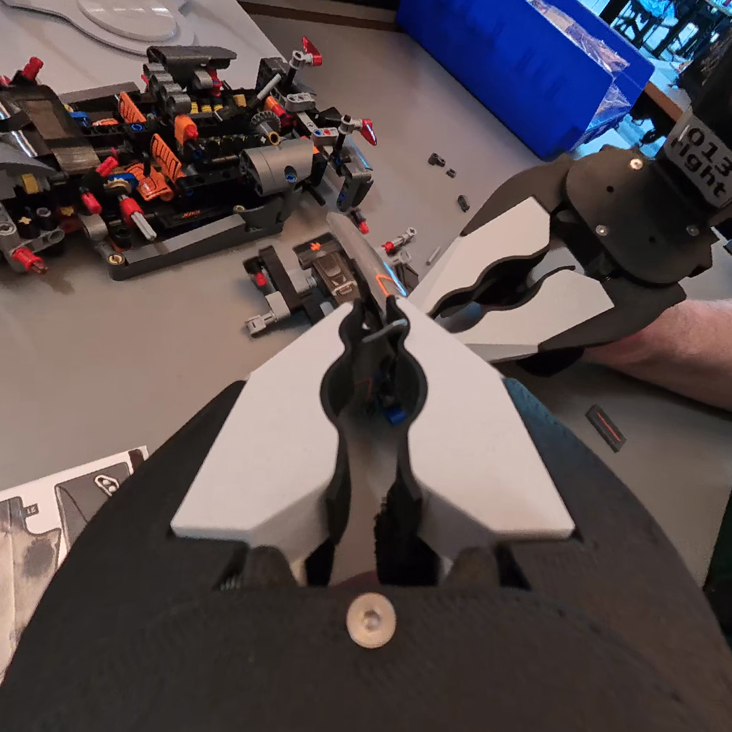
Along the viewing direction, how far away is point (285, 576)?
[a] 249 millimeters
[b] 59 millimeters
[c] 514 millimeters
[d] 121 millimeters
b
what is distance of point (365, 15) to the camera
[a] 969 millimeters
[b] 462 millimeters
b
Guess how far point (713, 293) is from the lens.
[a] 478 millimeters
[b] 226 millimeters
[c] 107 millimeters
a
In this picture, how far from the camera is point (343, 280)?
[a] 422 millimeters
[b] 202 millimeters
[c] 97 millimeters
b
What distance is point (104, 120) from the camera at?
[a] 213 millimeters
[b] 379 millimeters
a
